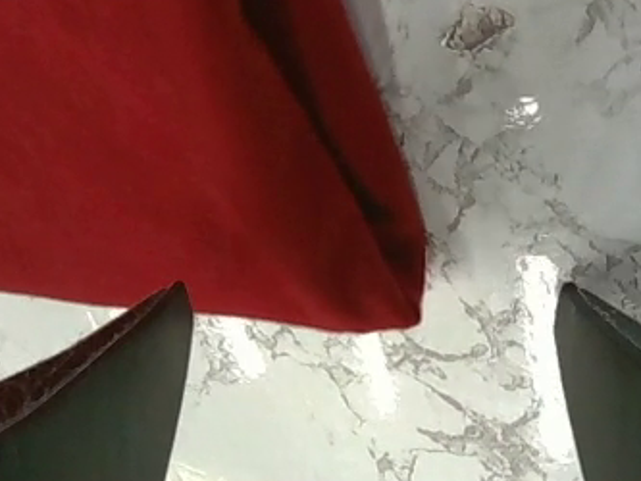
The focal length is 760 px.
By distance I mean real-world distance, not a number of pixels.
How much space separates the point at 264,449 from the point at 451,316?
115 millimetres

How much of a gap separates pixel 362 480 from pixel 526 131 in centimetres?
14.5

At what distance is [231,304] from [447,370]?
5.5 cm

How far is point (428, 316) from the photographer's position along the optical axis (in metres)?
0.176

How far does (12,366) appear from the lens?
0.338m

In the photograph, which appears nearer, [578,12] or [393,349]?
[578,12]

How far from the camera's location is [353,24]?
0.450 ft

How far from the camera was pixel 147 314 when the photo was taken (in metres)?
0.131

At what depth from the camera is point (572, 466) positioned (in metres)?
0.182

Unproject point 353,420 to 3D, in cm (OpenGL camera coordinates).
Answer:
(1.0, -5.2, -22.0)

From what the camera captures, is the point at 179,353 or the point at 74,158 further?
the point at 74,158

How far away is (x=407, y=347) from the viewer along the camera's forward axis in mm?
187

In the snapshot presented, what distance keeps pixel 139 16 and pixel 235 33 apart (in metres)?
0.020

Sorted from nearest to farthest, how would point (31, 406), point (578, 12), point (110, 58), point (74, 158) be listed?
1. point (31, 406)
2. point (578, 12)
3. point (110, 58)
4. point (74, 158)

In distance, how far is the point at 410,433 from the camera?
0.688ft

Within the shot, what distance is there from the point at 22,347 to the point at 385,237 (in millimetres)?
212

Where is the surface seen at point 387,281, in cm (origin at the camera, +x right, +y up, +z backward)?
(1.5, -0.9, -16.0)

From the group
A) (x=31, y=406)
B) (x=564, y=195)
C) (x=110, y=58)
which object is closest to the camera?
(x=31, y=406)

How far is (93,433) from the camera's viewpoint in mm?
103

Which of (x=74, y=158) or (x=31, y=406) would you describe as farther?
(x=74, y=158)

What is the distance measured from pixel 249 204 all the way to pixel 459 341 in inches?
2.34

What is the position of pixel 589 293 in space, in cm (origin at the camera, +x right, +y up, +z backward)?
(5.0, -1.0, -13.8)

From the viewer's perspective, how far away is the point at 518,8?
0.389 feet
